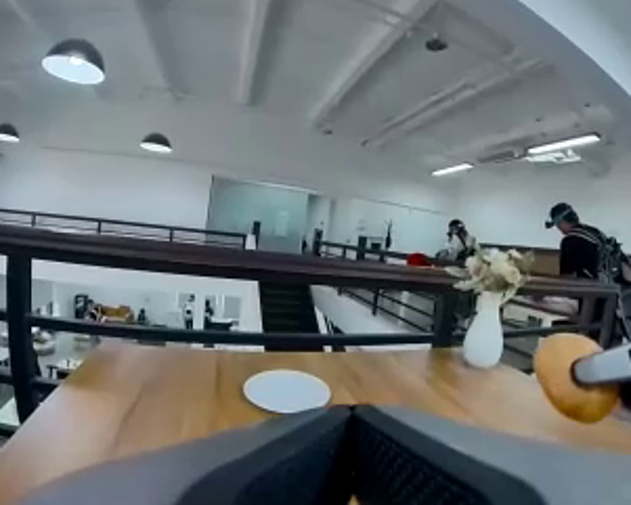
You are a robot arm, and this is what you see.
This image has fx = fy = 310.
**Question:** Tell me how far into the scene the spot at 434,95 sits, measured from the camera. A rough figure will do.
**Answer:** about 443 centimeters

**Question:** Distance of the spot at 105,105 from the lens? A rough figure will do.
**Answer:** about 529 centimeters

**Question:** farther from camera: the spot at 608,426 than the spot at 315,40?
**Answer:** nope

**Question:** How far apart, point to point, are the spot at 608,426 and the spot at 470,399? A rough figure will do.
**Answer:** about 30 centimeters

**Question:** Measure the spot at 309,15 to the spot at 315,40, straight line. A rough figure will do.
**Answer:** about 50 centimeters

